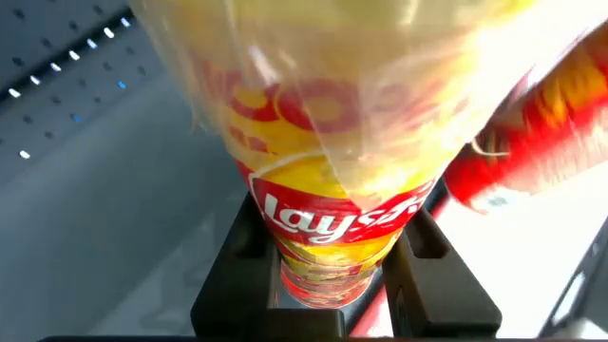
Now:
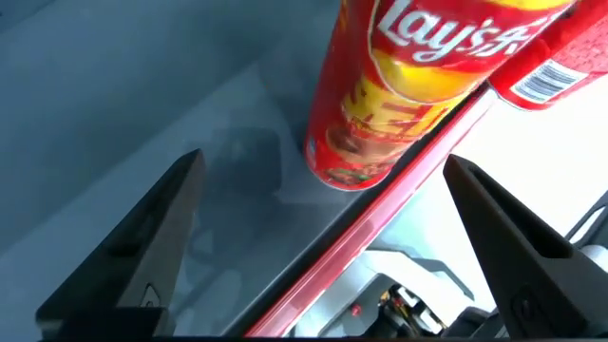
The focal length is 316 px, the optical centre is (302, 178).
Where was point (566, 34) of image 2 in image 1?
[505, 170]
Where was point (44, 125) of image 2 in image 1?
[38, 275]
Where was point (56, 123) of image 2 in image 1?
[50, 271]
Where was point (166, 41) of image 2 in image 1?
[155, 176]
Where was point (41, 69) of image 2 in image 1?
[38, 217]
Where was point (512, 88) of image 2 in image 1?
[474, 201]
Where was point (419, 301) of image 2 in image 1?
out of view
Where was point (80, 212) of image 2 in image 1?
out of view
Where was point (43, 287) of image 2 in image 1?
out of view
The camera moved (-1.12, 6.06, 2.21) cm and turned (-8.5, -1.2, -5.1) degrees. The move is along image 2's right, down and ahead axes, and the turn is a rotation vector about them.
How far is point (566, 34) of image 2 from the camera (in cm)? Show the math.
In image 1: (505, 170)
Lens distortion: small
Corrected for the turn = (505, 170) rotated by (8.5, 1.2, 5.1) degrees = (519, 141)
Parallax in y = 141 - 34 = 107 px
Pixels from centre = 141 - 178 = -37 px
Depth = (focal length × move down - pixels from centre × move ahead) / parallax = (316 × 6.06 - (-37) × 2.21) / 107 = (1914.96 - (-81.77)) / 107 = 1996.73 / 107 = 18.7 cm
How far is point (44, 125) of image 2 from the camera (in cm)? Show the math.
In image 1: (38, 275)
Lens distortion: small
Corrected for the turn = (38, 275) rotated by (8.5, 1.2, 5.1) degrees = (51, 202)
Parallax in y = 202 - 125 = 77 px
Pixels from centre = 202 - 178 = 24 px
Depth = (focal length × move down - pixels from centre × move ahead) / parallax = (316 × 6.06 - 24 × 2.21) / 77 = (1914.96 - 53.04) / 77 = 1861.92 / 77 = 24.2 cm
